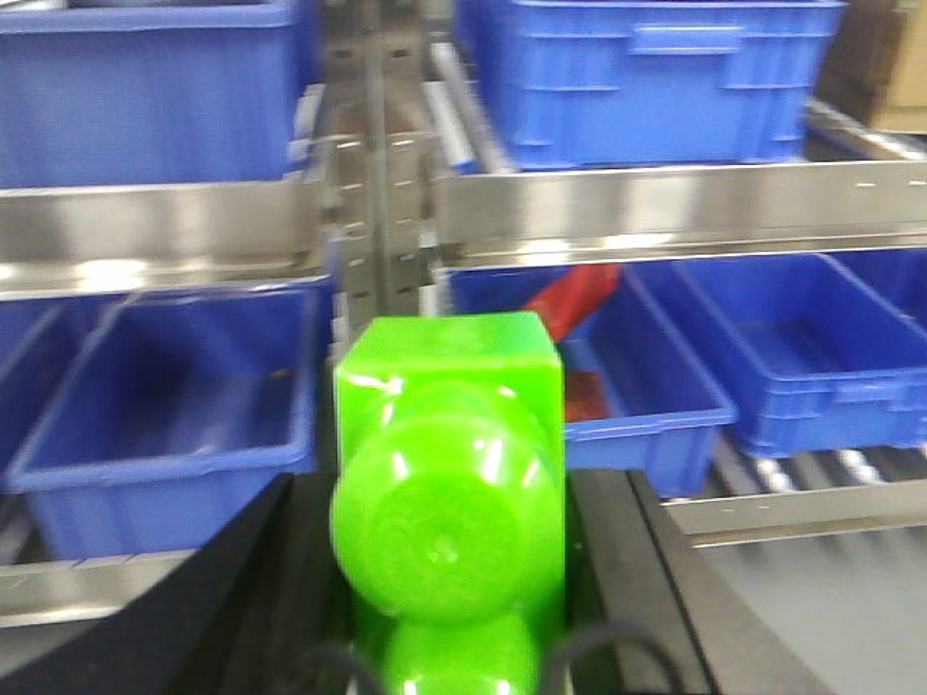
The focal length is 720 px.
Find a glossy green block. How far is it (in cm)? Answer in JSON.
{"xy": [449, 539], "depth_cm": 9.2}
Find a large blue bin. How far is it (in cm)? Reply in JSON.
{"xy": [693, 411], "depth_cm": 102.2}
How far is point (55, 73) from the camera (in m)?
0.630
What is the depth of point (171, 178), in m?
0.703
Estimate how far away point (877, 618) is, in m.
1.345
